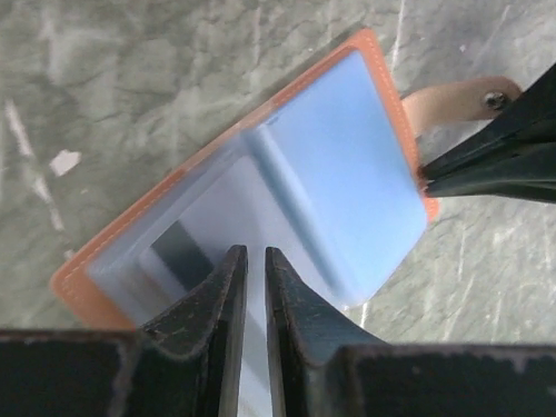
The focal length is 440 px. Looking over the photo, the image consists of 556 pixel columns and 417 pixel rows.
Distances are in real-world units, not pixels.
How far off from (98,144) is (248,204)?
5.4 cm

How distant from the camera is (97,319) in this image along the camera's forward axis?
0.468 ft

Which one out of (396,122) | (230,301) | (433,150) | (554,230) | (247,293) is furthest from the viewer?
(554,230)

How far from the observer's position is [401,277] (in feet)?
0.77

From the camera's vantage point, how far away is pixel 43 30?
124 millimetres

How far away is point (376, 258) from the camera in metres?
0.20

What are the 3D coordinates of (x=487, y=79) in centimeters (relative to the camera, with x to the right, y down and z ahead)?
(9.0, -5.6, 19.0)

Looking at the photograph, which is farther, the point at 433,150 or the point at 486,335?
the point at 486,335

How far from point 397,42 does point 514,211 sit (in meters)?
0.15

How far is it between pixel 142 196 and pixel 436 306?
0.18m

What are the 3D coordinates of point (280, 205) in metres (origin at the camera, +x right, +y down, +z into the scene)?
(0.001, -0.001, 0.167)

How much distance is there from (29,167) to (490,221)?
0.25 m

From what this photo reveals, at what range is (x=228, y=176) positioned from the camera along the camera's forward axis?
150 millimetres

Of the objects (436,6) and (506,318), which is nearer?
(436,6)

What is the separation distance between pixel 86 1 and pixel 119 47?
0.052 feet

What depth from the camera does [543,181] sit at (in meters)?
0.17

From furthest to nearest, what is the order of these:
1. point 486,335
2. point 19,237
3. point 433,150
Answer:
point 486,335 > point 433,150 > point 19,237

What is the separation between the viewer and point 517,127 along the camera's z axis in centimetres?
16.8

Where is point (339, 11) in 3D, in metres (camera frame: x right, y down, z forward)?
(0.026, -0.083, 0.182)

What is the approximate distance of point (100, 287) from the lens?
13.6 centimetres

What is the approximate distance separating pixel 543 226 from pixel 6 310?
322 millimetres

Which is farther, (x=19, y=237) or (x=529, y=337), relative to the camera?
(x=529, y=337)

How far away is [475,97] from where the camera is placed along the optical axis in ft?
0.64
